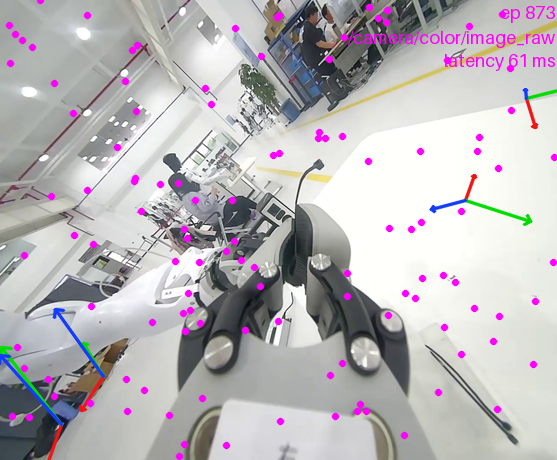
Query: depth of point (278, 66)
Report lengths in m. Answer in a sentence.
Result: That's 4.43 m.
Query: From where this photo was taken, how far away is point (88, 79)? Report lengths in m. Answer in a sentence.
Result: Its depth is about 4.45 m.
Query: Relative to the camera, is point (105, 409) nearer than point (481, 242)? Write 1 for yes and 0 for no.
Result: 0
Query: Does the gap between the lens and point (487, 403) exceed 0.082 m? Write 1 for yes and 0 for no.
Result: 1
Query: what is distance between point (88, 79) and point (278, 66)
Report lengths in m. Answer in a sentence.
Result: My estimate is 4.40 m.
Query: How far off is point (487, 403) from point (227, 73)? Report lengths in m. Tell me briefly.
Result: Around 6.92 m, point to point.
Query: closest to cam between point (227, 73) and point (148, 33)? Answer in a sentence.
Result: Point (148, 33) is nearer the lens.
